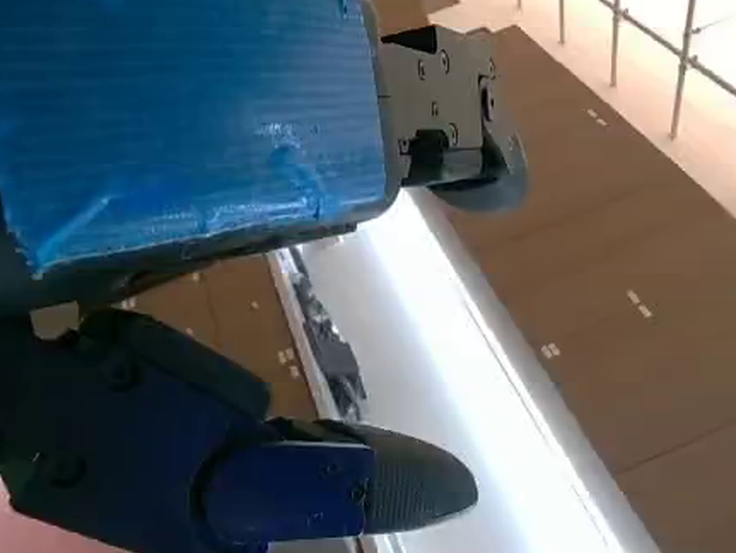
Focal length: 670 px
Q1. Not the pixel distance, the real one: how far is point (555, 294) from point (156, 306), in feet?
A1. Approx. 4.7 feet.

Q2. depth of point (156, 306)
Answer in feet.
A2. Approx. 8.1 feet.

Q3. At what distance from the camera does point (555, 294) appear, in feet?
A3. Approx. 7.4 feet.

